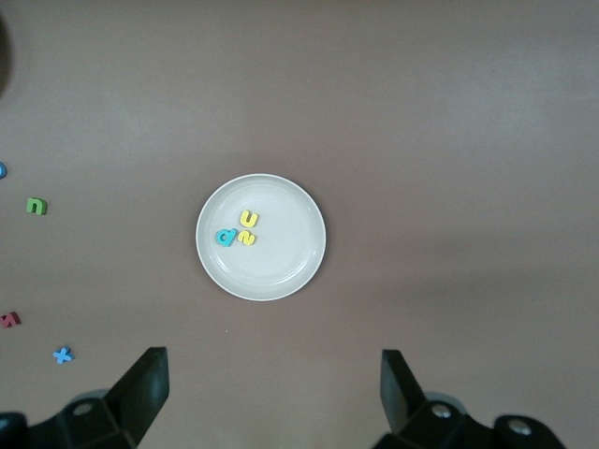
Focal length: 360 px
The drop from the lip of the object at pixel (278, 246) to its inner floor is 1.8 cm.
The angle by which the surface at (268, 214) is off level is 2°.
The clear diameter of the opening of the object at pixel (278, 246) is 18.6 cm.
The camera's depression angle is 81°.
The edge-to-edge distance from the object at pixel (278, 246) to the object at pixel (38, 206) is 24.4 cm.
